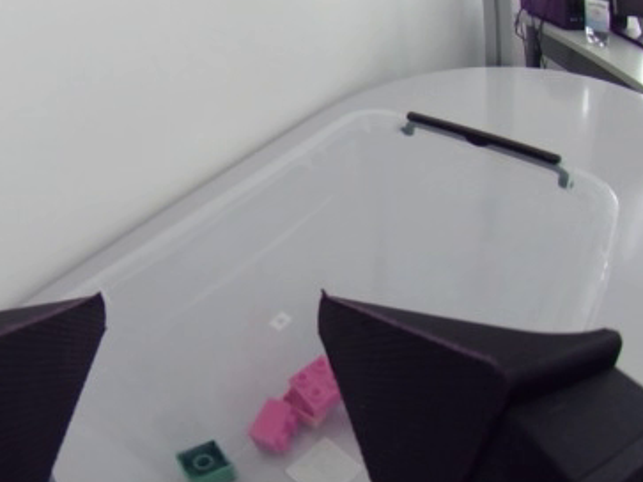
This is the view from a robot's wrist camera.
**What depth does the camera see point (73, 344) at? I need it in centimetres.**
7.7 centimetres

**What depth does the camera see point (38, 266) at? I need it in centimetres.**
41.7 centimetres

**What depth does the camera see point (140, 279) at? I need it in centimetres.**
18.8 centimetres

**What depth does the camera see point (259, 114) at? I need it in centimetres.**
60.9 centimetres

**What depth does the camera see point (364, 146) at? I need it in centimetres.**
27.4 centimetres

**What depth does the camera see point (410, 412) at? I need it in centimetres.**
6.9 centimetres

